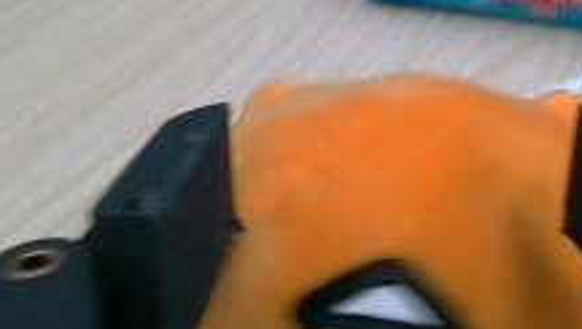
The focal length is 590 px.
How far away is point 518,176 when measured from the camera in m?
0.14

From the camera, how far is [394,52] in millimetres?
292

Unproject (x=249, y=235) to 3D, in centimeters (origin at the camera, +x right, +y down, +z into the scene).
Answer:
(-0.9, 1.6, 13.5)

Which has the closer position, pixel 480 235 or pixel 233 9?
pixel 480 235

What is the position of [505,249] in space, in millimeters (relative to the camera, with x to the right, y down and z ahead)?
(49, 19, 132)

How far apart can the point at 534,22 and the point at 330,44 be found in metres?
0.11

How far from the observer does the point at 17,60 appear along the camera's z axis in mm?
333

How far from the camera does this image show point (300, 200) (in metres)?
0.14

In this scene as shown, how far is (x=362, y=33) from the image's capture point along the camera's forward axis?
1.008 ft

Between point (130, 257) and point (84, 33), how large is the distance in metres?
0.30

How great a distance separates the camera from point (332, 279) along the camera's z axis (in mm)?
129

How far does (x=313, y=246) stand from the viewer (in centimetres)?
13.2

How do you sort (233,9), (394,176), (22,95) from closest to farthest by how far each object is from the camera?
(394,176)
(22,95)
(233,9)

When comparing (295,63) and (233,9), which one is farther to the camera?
(233,9)

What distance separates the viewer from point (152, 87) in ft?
0.99

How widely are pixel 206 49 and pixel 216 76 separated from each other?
2.5cm

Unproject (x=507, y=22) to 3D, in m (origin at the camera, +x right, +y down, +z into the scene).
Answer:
(0.115, -0.075, 0.296)

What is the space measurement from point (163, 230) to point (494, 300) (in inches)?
3.32

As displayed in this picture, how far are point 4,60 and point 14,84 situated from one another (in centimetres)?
2.6

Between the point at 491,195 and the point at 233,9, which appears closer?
the point at 491,195

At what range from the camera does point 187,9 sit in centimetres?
34.3

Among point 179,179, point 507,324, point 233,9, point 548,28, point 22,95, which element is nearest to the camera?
point 179,179
